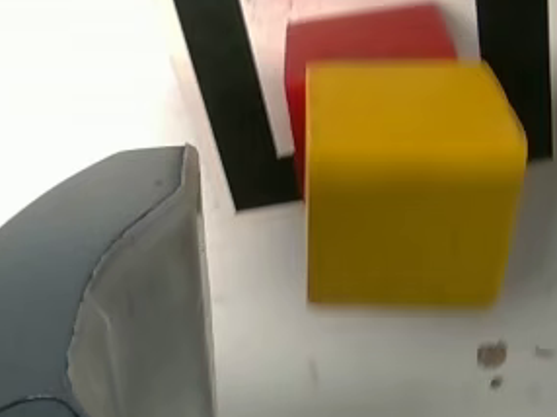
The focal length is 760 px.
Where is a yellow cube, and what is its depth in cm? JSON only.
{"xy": [415, 170], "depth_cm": 14.3}
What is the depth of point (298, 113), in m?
0.180
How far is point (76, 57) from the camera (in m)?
0.225
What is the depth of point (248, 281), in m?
0.265
